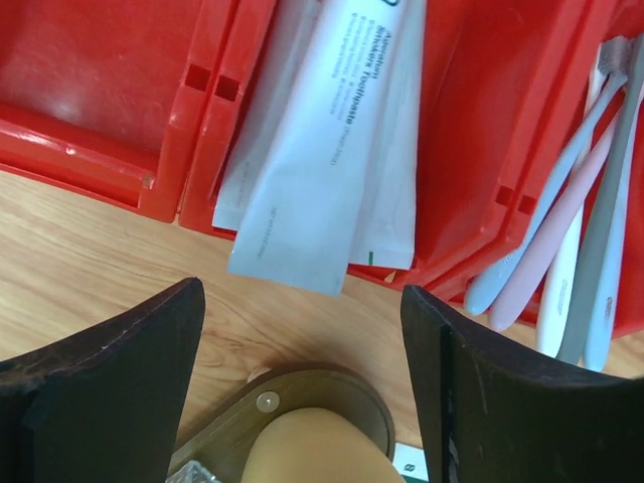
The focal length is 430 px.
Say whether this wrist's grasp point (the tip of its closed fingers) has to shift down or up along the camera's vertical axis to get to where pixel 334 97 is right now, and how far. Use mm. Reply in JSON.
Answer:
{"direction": "up", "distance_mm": 69}

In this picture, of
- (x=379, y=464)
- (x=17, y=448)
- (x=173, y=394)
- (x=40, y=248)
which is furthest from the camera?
(x=40, y=248)

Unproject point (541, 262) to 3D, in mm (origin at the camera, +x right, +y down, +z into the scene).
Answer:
(108, 10, 212)

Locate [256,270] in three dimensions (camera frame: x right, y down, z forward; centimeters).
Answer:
(-2.4, 1.1, 15.9)

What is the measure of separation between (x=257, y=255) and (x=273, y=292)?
8.2 cm

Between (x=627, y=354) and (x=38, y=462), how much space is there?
354 mm

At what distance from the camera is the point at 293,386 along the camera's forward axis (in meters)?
0.219

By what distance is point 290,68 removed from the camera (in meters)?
0.168

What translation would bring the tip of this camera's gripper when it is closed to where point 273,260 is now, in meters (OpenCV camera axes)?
(-0.011, -0.010, 0.011)

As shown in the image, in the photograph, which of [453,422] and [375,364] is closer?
[453,422]

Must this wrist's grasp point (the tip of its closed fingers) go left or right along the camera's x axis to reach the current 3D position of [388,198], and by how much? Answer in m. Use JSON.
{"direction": "right", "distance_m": 0.037}

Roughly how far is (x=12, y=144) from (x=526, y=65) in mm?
202

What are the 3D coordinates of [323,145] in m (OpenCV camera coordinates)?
(0.001, -0.035, 0.157)

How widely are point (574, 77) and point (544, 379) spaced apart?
0.470ft

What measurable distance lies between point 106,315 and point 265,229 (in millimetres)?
116

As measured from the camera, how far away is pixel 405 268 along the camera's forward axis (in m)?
0.198

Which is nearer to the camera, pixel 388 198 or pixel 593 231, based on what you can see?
pixel 388 198

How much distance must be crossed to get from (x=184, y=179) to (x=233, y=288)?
0.084 meters

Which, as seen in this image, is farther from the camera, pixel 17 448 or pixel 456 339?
pixel 456 339

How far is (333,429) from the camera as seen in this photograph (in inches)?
7.69

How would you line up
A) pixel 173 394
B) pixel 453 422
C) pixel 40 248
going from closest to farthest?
pixel 453 422 → pixel 173 394 → pixel 40 248

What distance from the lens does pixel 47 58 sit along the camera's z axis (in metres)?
0.190

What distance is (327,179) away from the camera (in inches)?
6.38

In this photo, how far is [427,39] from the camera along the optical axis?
0.748 ft

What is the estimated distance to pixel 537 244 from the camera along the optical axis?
0.701 ft

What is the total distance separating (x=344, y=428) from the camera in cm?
19.8

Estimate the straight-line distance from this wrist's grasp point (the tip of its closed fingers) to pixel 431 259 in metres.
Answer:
0.075
